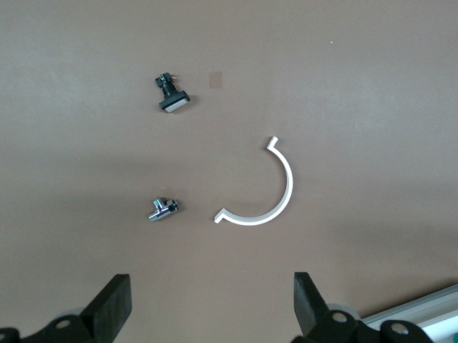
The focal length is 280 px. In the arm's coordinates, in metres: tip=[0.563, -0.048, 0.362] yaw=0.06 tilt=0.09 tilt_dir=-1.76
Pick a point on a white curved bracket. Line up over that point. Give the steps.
White curved bracket: pixel (287, 188)
Where the gripper would land: (230, 173)
Error right in the picture ≈ 0.108 m
Error up in the picture ≈ -0.027 m
Picture right, in the arm's axes = (cos(yaw), sin(yaw)) = (cos(0.06), sin(0.06)) = (0.998, 0.060)
Picture up, in the arm's axes = (-sin(yaw), cos(yaw)) = (-0.060, 0.998)
Move = error right × picture right + error up × picture up = 0.108 × (0.998, 0.060) + (-0.027) × (-0.060, 0.998) = (0.109, -0.020) m
Target = tip + move = (0.563, -0.048) + (0.109, -0.020) = (0.672, -0.068) m
Length of the move = √(0.109² + (-0.020)²) = 0.111 m
Lined up to begin with (within 0.02 m)? 0.111 ≥ 0.02, so no
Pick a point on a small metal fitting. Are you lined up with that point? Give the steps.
Small metal fitting: pixel (163, 210)
Where the gripper would land: (230, 173)
Error right in the picture ≈ -0.126 m
Error up in the picture ≈ -0.064 m
Picture right, in the arm's axes = (cos(yaw), sin(yaw)) = (cos(0.06), sin(0.06)) = (0.998, 0.060)
Picture up, in the arm's axes = (-sin(yaw), cos(yaw)) = (-0.060, 0.998)
Move = error right × picture right + error up × picture up = -0.126 × (0.998, 0.060) + (-0.064) × (-0.060, 0.998) = (-0.122, -0.071) m
Target = tip + move = (0.563, -0.048) + (-0.122, -0.071) = (0.441, -0.119) m
Length of the move = √((-0.122)² + (-0.071)²) = 0.141 m
Lined up (within 0.02 m)? 0.141 ≥ 0.02, so no
